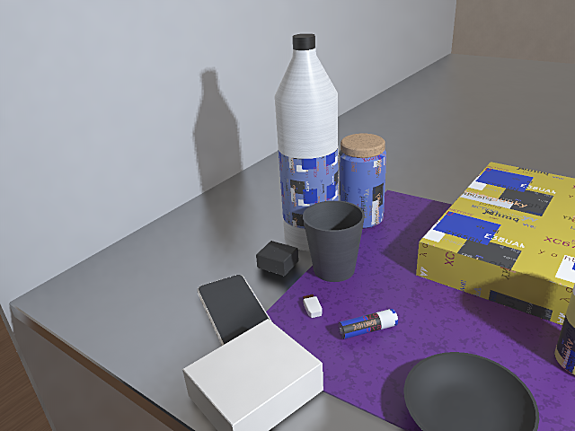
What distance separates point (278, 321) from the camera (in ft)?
2.081

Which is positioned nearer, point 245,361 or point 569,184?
point 245,361

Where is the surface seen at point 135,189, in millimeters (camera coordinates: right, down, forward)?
(-254, -43, 831)

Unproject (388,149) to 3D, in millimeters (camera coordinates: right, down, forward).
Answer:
(223, -145, 1098)

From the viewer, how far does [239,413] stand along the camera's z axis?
46.6 centimetres

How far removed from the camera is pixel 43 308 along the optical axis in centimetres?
68.7

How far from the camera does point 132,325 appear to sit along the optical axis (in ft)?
2.120

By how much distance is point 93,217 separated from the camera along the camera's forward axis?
30.70 inches

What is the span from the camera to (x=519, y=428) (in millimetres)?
469

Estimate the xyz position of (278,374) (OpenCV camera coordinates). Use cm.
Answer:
(-1.0, 16.1, 50.4)

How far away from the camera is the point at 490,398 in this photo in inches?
20.06

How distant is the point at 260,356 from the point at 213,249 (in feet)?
0.970

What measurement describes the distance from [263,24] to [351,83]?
40.2cm

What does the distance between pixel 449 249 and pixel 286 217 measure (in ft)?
0.810

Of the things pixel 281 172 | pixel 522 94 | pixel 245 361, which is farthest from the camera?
pixel 522 94

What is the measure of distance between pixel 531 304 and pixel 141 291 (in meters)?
0.515

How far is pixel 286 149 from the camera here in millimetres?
702

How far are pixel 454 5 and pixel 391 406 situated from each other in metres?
1.628

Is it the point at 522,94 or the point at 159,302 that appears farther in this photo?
the point at 522,94

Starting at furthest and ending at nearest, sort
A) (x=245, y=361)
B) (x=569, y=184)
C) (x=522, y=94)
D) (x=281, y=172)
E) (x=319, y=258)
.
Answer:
(x=522, y=94) → (x=569, y=184) → (x=281, y=172) → (x=319, y=258) → (x=245, y=361)

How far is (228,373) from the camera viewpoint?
1.671 feet

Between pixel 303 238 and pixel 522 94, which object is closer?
pixel 303 238

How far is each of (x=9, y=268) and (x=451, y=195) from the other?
72.2 centimetres
